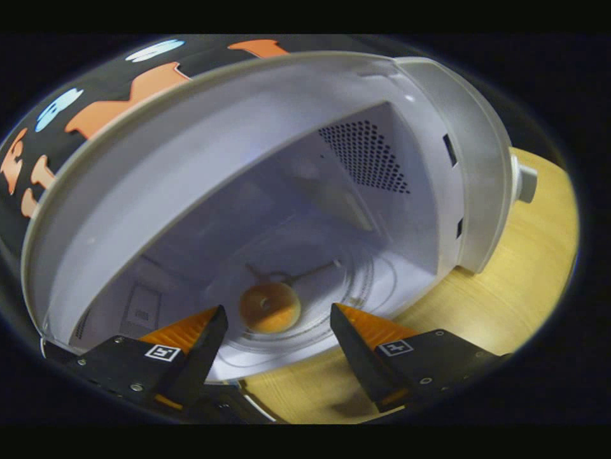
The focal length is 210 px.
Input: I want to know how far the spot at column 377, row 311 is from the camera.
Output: 166 millimeters
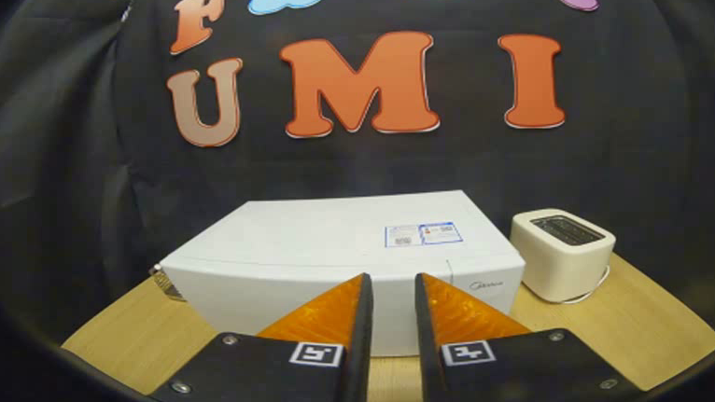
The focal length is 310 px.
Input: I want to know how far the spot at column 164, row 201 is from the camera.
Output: 963 millimeters
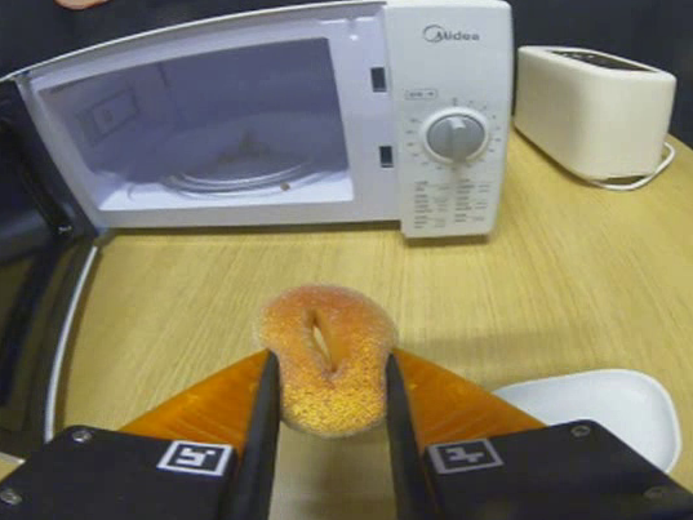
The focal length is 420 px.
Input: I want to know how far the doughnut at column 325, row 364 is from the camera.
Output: 140 millimeters
